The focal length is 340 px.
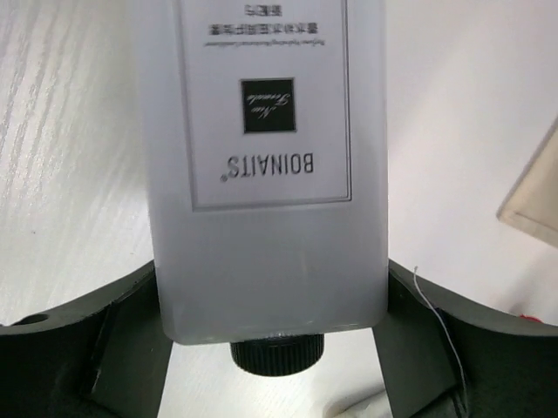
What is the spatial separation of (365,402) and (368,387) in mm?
14

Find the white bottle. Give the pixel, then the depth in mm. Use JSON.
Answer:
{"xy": [270, 261], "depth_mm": 94}

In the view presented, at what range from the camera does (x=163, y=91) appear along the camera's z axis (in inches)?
3.38

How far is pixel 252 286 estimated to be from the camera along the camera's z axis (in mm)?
95

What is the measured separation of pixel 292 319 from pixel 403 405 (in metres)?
0.04

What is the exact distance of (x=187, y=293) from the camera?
3.73 inches

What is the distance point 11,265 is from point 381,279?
0.582ft

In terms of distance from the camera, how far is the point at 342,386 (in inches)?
12.76

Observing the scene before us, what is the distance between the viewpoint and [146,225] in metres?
0.18

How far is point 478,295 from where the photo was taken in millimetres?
338

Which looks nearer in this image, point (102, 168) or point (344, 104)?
point (344, 104)

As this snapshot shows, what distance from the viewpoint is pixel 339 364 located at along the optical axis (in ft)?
1.00

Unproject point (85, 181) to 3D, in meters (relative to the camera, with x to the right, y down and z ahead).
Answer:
(-0.094, -0.015, 0.163)

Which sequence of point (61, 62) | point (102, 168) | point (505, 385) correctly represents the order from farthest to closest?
point (102, 168) → point (61, 62) → point (505, 385)

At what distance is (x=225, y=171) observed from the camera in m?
0.09

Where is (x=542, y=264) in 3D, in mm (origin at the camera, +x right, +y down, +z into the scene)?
(277, 55, 355)

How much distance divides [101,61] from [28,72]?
28mm

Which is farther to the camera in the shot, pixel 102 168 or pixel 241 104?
pixel 102 168
